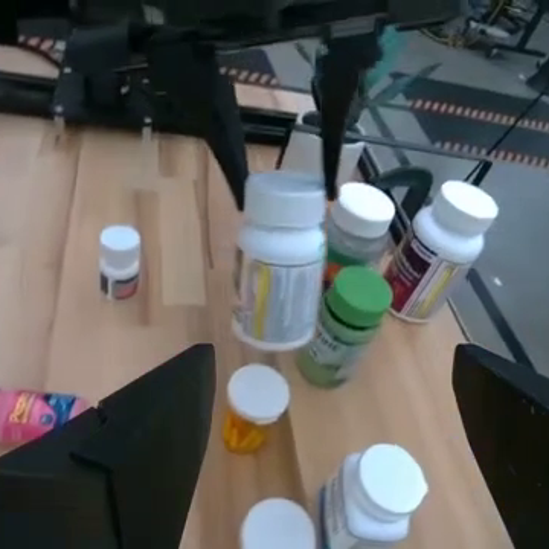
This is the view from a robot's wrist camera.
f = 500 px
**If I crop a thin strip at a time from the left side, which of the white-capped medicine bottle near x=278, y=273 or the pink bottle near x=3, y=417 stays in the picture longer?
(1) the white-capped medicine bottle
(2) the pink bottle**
(1) the white-capped medicine bottle

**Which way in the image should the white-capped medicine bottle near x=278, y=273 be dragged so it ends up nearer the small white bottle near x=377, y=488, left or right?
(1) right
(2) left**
(1) right

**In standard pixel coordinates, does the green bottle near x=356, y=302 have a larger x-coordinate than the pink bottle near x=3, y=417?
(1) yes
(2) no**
(1) yes

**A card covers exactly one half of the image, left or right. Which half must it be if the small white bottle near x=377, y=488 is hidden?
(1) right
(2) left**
(1) right

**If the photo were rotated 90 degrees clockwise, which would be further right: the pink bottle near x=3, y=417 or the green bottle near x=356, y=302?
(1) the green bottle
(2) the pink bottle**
(1) the green bottle

